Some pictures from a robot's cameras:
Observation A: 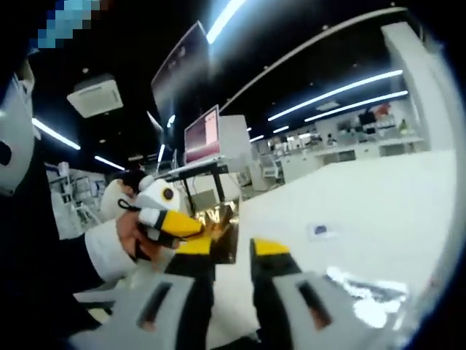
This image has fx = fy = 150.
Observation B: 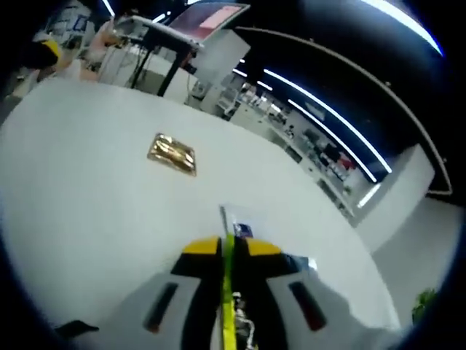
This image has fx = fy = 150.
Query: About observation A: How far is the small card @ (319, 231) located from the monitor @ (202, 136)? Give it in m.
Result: 0.66
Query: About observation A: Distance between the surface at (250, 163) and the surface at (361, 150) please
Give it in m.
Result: 2.70
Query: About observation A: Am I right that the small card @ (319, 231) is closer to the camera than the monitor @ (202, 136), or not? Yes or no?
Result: yes
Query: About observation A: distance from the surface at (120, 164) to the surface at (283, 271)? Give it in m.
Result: 6.34
